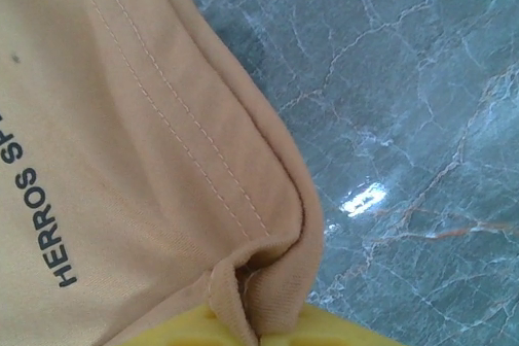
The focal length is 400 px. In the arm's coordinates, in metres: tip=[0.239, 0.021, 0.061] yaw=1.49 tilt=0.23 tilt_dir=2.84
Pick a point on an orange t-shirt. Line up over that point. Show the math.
Orange t-shirt: at (79, 123)
Spot straight below the gripper: (252, 229)
Error right in the picture ≈ -0.053 m
Error up in the picture ≈ 0.039 m
Picture right, in the arm's axes = (cos(yaw), sin(yaw)) = (cos(1.49), sin(1.49)) = (0.081, 0.997)
Picture up, in the arm's axes = (-sin(yaw), cos(yaw)) = (-0.997, 0.081)
Move = error right × picture right + error up × picture up = -0.053 × (0.081, 0.997) + 0.039 × (-0.997, 0.081) = (-0.043, -0.050) m
Goal = tip + move = (0.239, 0.021) + (-0.043, -0.050) = (0.196, -0.029) m
Distance to move = √((-0.043)² + (-0.050)²) = 0.066 m
Lined up already (within 0.02 m)? 0.066 ≥ 0.02, so no
